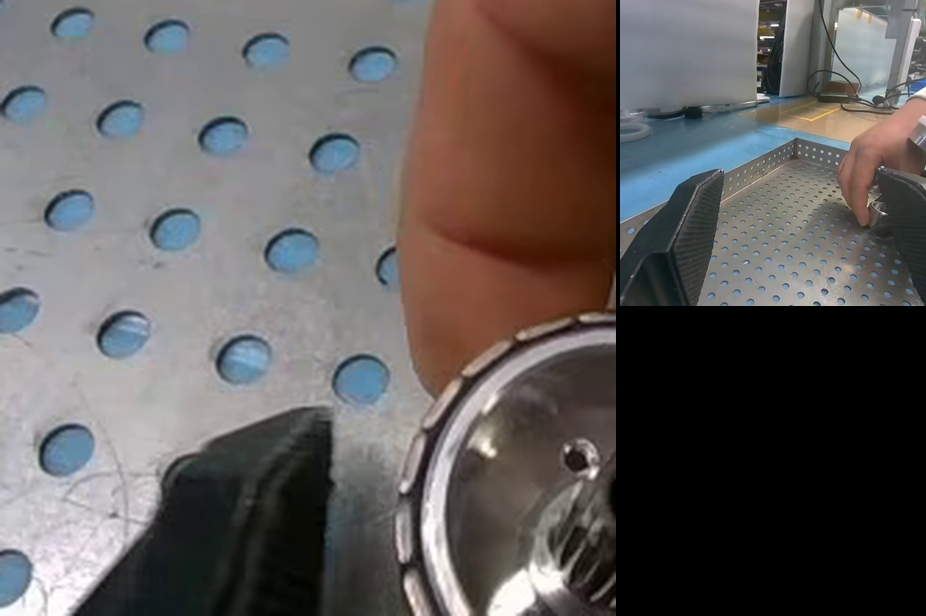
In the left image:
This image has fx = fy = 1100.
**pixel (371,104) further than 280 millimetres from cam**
No

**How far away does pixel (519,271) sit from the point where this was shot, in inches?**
Around 3.9 inches.

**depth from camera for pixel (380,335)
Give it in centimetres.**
It's 12.3 centimetres away.

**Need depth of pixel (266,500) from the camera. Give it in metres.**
Close to 0.094 metres.

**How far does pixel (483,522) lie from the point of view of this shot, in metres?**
0.091 metres from the camera.

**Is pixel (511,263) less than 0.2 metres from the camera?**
Yes

